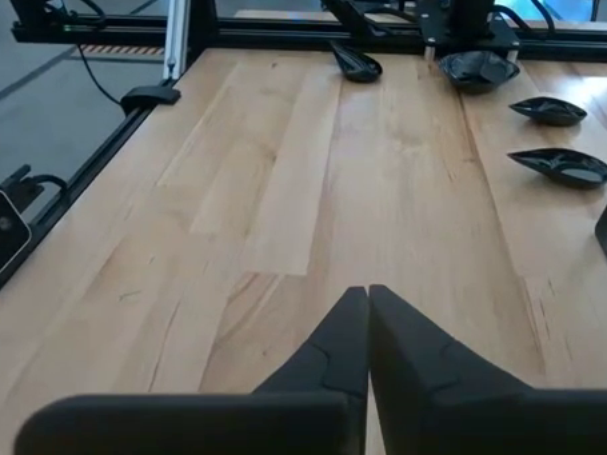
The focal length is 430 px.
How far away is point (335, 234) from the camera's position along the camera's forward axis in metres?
0.32

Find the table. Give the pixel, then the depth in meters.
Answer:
(439, 240), 0.306 meters

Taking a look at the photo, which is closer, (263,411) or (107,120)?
(263,411)

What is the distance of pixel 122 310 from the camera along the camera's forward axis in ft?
0.89

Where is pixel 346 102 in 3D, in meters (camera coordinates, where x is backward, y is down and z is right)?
(-0.474, -0.137, 0.047)

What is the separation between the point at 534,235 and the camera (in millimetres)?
306

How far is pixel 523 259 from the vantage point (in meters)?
0.29

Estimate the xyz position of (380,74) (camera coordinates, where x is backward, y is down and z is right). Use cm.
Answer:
(-51.7, -18.5, 9.4)

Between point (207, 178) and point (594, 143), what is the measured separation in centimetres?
36.4

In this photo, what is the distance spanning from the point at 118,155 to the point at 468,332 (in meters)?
0.34

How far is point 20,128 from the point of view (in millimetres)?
2170

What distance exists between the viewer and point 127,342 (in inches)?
9.99

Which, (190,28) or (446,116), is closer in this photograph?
(446,116)

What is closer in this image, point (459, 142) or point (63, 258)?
point (63, 258)

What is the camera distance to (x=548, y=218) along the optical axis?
32.0cm

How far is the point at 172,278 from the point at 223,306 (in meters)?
0.04

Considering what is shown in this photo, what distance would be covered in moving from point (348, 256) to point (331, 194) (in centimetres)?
7.1

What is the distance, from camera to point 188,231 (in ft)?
1.06
